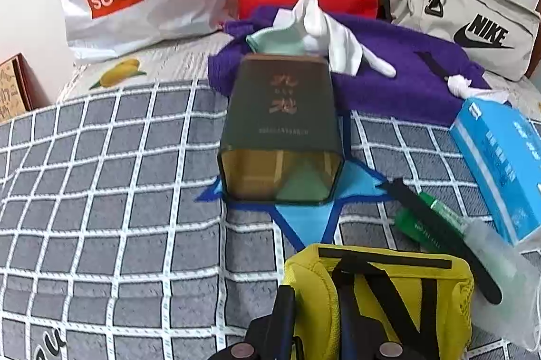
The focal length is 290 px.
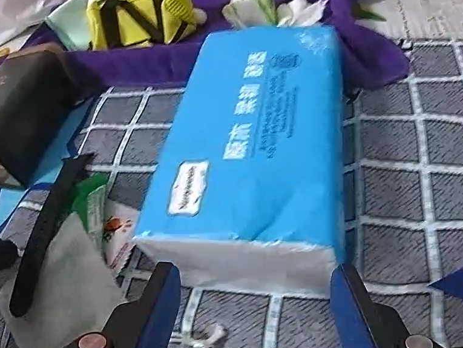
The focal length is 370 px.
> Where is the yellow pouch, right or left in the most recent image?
left
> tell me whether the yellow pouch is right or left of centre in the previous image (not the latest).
right
